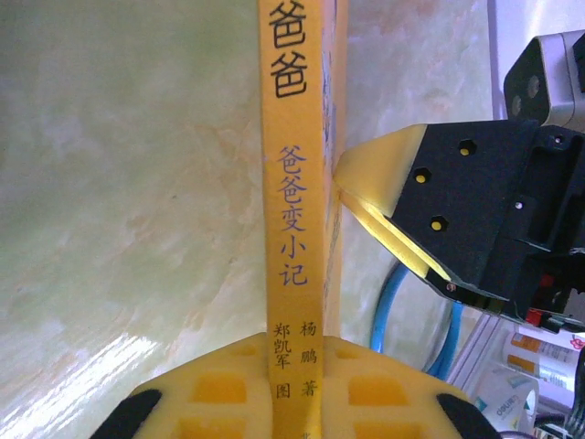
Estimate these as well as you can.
From the lens, pixel [536, 339] is about 48.2 centimeters away.
Seen from the camera, pixel [83, 391] lies at a depth of 12.9 centimeters.
Of pixel [574, 199] and pixel [453, 326], the more remote from the camera is pixel [453, 326].
The distance from the camera to pixel [176, 189] comes out to 14.5 centimeters.
Pixel [176, 189] and pixel [271, 96] sit about 9.6 centimeters from each other.
Pixel [389, 364] sits 7.4 centimeters from the camera.
The photo places pixel [271, 96] at a depth of 5.9 centimeters.
The direct distance between pixel [536, 339] and pixel [453, 326] works out to 22.8 centimeters.
